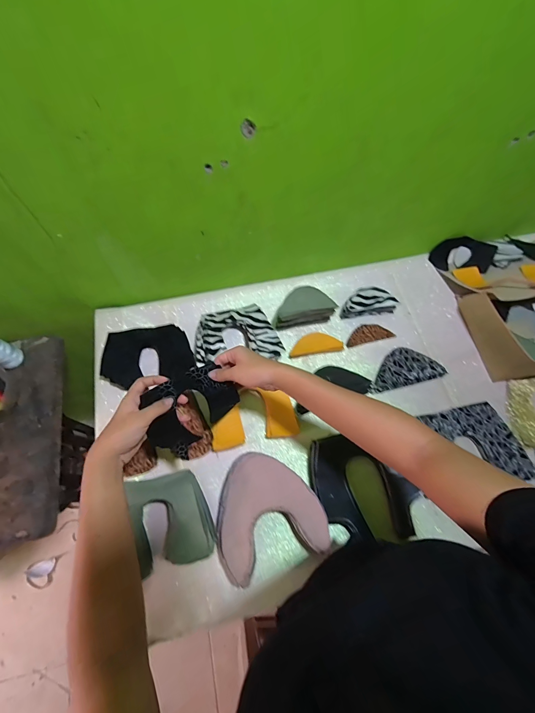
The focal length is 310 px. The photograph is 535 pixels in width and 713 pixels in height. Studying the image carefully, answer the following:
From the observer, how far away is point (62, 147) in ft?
1.298

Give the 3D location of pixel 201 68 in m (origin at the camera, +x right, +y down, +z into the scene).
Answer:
(-0.079, -0.345, 0.374)

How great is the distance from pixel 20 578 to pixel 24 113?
146.4 centimetres

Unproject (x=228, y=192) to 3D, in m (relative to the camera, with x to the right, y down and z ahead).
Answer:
(-0.063, -0.261, 0.498)

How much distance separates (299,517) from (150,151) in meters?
0.581

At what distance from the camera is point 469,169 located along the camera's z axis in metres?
0.751

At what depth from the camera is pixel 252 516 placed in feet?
1.654

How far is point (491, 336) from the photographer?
2.089ft

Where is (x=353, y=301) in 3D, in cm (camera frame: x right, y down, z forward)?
(18.2, -11.6, 66.0)

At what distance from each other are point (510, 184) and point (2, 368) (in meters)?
1.177

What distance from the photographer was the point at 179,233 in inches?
21.81

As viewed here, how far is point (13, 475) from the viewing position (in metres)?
0.563

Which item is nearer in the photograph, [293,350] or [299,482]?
[299,482]

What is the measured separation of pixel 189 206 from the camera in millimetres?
506

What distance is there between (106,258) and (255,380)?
374 mm

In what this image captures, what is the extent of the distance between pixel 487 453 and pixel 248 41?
718 millimetres

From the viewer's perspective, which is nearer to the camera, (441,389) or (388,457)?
(388,457)

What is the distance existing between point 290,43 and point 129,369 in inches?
21.88

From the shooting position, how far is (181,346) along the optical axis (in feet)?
2.133

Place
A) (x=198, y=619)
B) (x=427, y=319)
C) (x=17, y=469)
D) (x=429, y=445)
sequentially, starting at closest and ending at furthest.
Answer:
(x=429, y=445), (x=198, y=619), (x=17, y=469), (x=427, y=319)

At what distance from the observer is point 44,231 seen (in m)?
0.497

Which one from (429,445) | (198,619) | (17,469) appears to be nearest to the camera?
(429,445)

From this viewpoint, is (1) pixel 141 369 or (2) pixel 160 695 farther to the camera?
(1) pixel 141 369
